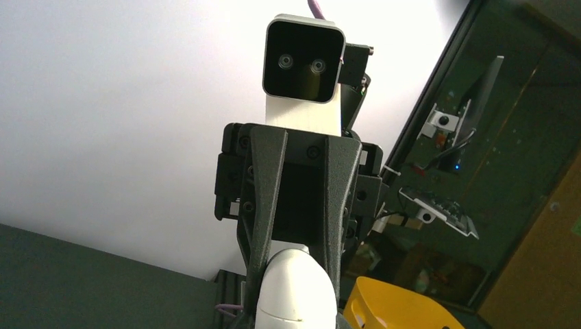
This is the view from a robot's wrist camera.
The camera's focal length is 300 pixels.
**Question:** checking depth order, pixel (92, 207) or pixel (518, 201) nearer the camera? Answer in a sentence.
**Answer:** Pixel (92, 207) sits closer.

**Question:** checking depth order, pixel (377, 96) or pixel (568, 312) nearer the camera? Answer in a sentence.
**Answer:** Pixel (377, 96) sits closer.

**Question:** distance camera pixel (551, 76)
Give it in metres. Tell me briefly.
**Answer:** 2.62 m or so.

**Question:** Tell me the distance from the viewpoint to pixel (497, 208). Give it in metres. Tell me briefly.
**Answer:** Depth: 2.97 m.

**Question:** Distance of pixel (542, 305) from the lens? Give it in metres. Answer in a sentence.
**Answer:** It's about 2.82 m away.

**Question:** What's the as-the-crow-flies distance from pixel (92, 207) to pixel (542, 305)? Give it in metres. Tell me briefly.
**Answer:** roughly 3.78 m

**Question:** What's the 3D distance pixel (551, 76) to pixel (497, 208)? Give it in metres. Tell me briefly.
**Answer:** Roughly 1.29 m.

